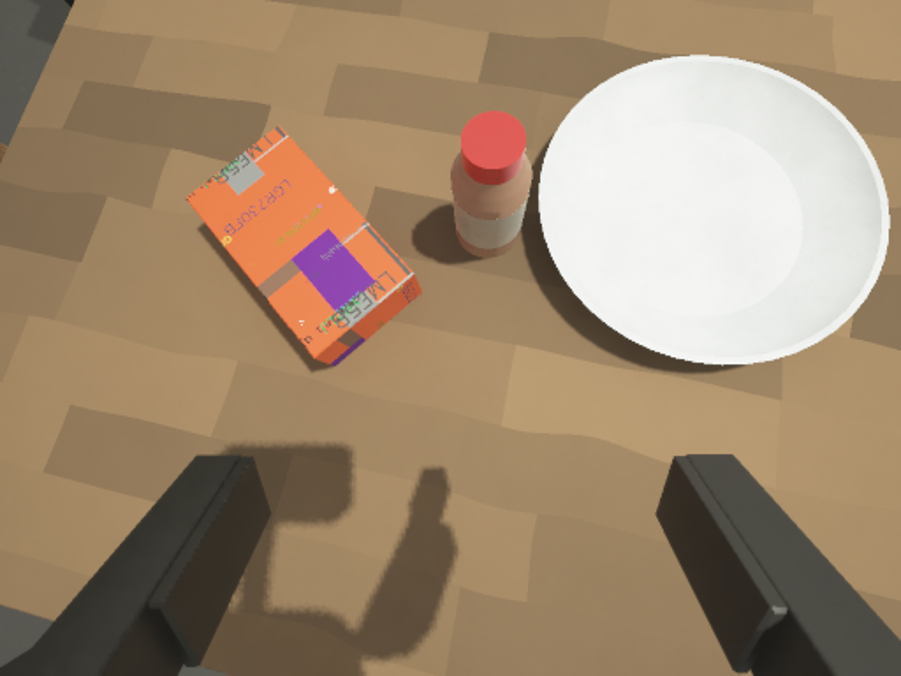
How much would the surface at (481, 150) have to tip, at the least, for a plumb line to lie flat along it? 90 deg
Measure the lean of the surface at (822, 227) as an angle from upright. 59 deg
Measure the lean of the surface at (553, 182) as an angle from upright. 53 deg
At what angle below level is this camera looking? 78 deg
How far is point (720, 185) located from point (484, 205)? 0.172 meters
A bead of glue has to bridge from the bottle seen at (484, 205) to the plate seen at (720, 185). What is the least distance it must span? 0.009 meters
